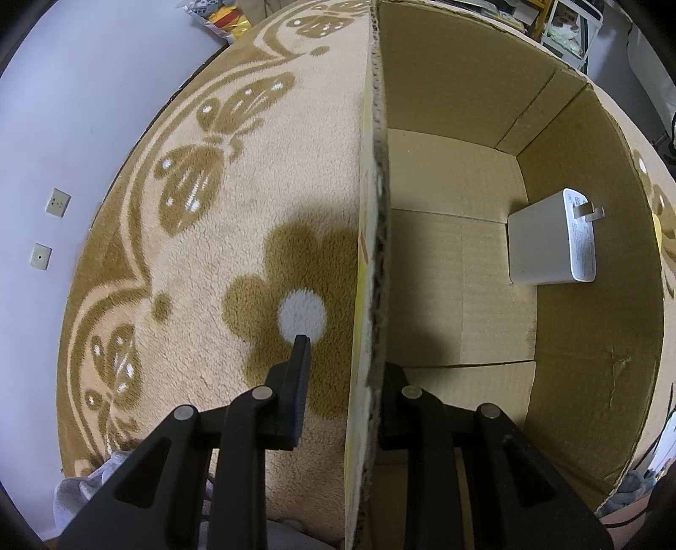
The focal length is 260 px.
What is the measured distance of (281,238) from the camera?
0.174m

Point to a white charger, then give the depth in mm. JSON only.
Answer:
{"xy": [549, 241], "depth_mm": 111}

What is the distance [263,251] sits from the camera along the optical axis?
17.4 centimetres

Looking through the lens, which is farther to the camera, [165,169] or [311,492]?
[165,169]

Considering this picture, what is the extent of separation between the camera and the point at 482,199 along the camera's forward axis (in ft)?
0.529

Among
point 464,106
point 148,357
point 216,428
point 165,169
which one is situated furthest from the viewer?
point 165,169

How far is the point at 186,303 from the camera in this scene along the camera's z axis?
17.3cm

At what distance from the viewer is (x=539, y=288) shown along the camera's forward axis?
0.150m

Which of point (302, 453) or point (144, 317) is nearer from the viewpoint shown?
point (302, 453)

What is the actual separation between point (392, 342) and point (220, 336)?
0.115m

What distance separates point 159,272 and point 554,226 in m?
0.287

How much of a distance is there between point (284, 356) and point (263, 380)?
0.023m

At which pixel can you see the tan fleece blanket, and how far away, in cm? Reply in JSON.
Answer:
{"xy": [254, 237], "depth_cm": 17.7}

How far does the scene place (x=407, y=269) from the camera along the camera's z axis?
15.8 cm

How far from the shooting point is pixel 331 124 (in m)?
0.187

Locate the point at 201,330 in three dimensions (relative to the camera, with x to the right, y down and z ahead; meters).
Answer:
(-0.096, 0.039, 0.168)

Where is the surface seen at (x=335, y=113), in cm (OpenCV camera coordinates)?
(0.0, -13.7, 18.9)

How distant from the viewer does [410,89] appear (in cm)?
12.9

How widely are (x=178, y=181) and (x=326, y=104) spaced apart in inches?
6.09
